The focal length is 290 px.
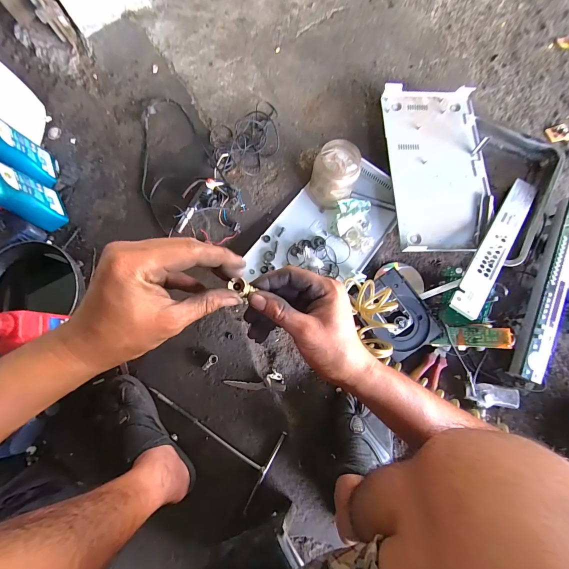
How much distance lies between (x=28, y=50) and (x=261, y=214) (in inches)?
34.87

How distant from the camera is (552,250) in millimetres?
642

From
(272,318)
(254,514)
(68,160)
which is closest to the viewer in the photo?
(272,318)

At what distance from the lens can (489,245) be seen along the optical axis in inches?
24.62

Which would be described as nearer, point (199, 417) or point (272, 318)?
point (272, 318)

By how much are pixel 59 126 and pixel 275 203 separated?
654 millimetres

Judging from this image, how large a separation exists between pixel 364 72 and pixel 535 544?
98.9 cm

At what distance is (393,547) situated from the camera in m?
0.188

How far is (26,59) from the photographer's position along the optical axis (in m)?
0.844

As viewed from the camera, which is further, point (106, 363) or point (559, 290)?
point (559, 290)

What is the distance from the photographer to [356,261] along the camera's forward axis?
2.202ft

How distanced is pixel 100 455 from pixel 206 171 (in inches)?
26.64

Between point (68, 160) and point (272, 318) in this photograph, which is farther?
point (68, 160)

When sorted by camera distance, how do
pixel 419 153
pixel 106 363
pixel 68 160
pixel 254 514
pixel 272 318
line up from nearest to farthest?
pixel 106 363 < pixel 272 318 < pixel 254 514 < pixel 419 153 < pixel 68 160

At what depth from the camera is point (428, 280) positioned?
69.1cm

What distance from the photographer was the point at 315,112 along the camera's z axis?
0.779 meters

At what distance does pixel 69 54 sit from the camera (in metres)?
0.831

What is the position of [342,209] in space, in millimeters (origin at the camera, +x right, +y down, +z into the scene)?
(135, -173, 670)

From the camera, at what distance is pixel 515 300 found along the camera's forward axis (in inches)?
25.99

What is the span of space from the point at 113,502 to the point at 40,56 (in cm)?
116.7

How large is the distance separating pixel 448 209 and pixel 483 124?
0.877 feet

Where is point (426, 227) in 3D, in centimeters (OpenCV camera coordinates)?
(32.1, -12.9, 65.2)

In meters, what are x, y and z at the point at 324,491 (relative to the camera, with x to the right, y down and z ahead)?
(0.083, 0.425, 0.593)
